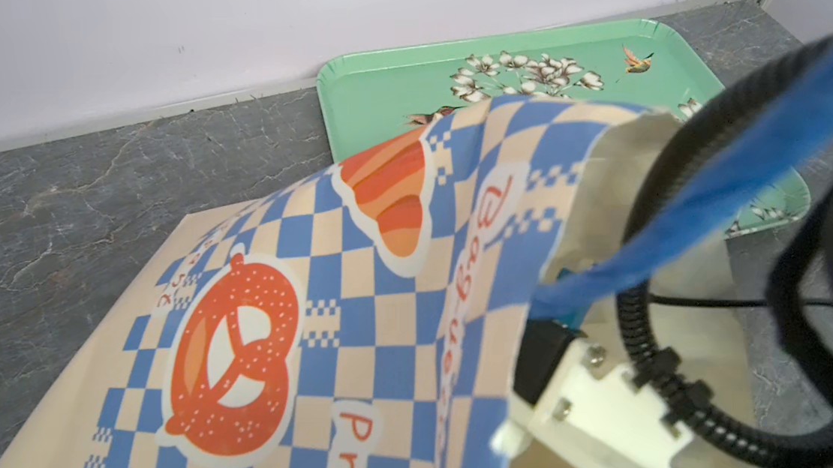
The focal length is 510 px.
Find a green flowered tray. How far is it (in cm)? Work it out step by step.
Location: (631, 60)
Edges: (321, 109), (703, 64)
Apparent span = sqrt((703 - 321)^2 + (109 - 64)^2) = 385 px
Actual span: about 45.0 cm
Distance from the camera = focal length * actual span / apparent span = 510 * 45.0 / 385 = 59.6 cm
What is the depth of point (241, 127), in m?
0.514
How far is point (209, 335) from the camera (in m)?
0.191
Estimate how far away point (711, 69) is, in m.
0.622
